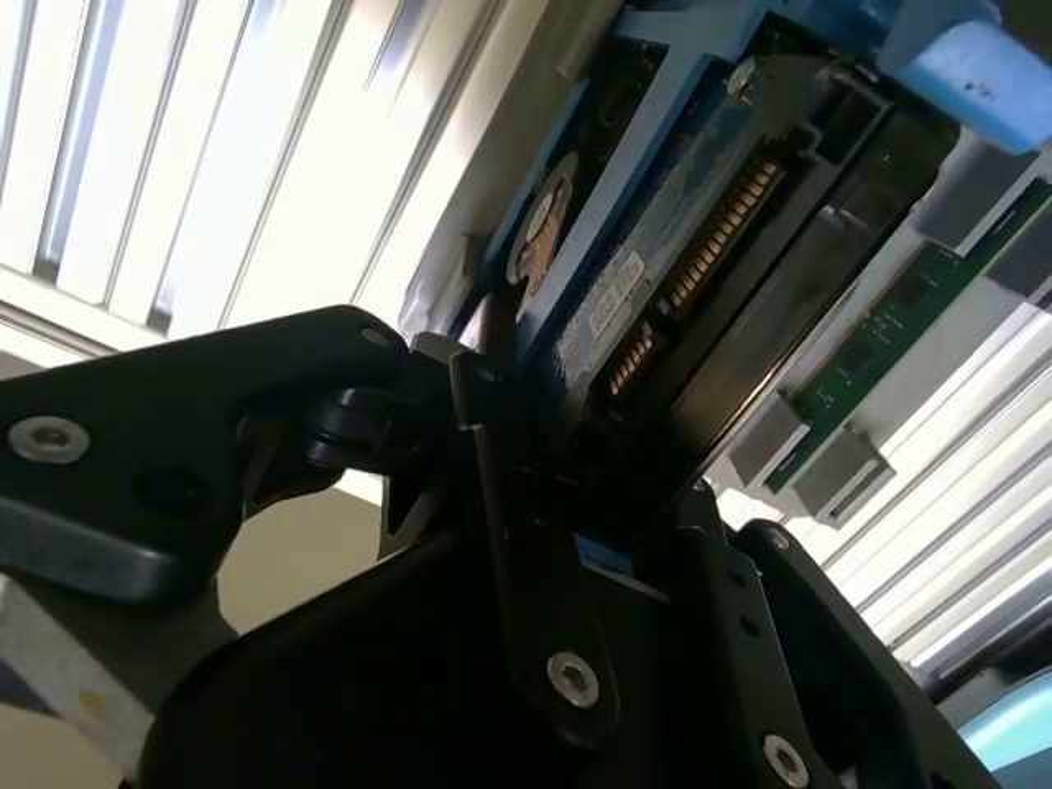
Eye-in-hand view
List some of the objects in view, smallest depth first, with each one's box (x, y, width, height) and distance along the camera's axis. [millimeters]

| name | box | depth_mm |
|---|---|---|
| light blue plastic object | [878, 0, 174, 153] | 75 |
| green circuit board | [766, 179, 286, 314] | 217 |
| light blue plastic object | [960, 671, 92, 102] | 327 |

